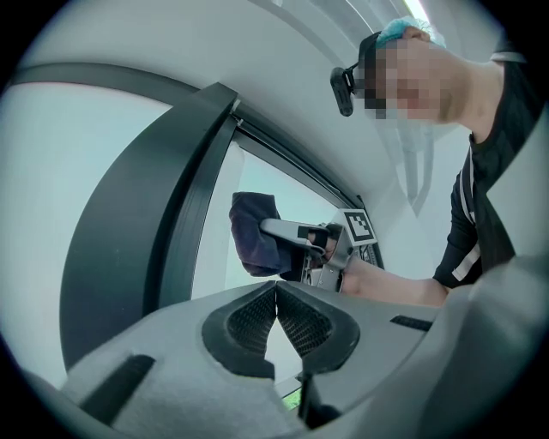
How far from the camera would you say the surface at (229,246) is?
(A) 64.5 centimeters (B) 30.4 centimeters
(B)
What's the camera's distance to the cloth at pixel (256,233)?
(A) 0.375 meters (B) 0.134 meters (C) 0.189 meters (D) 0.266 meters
(C)
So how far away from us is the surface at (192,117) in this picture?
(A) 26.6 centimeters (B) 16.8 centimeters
(B)
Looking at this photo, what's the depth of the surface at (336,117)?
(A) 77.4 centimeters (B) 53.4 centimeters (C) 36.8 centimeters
(C)
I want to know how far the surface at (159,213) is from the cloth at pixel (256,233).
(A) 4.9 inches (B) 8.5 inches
(A)
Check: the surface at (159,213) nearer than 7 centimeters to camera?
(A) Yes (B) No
(B)
